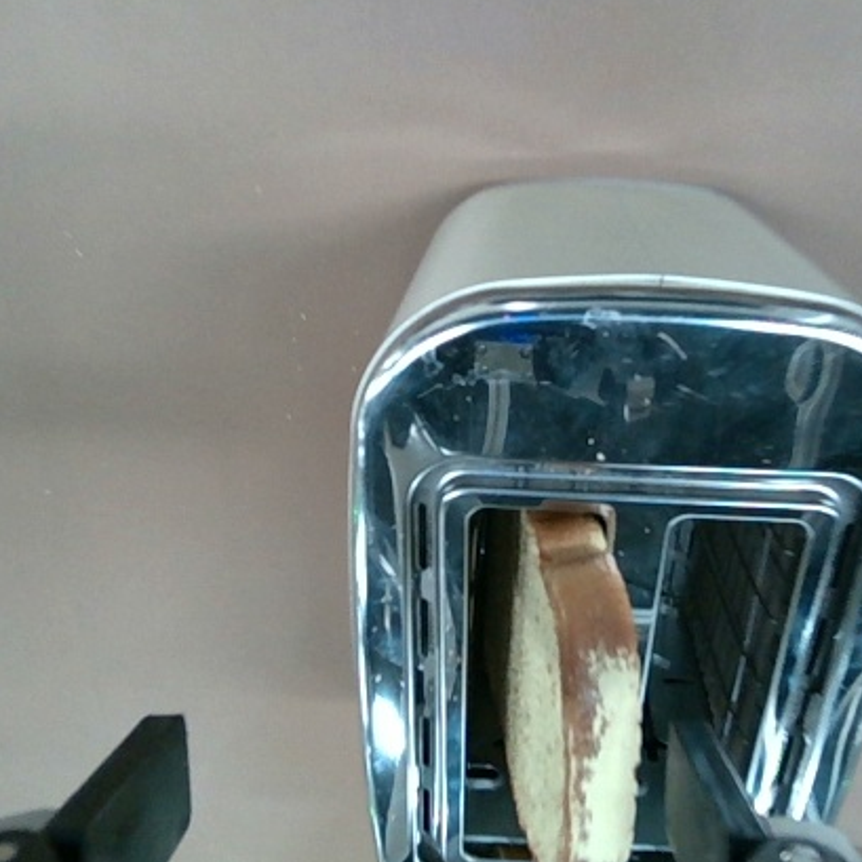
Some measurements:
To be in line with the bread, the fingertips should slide 0.030 m right.
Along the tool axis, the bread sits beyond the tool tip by 0.024 m.
